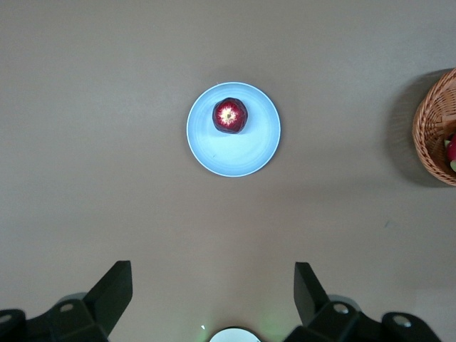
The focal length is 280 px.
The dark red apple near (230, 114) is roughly 2.6 inches across.
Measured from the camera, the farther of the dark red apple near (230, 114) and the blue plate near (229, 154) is the blue plate.
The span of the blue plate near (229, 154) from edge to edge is 7.8 inches.
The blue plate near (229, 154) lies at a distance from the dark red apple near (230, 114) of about 4.7 inches.
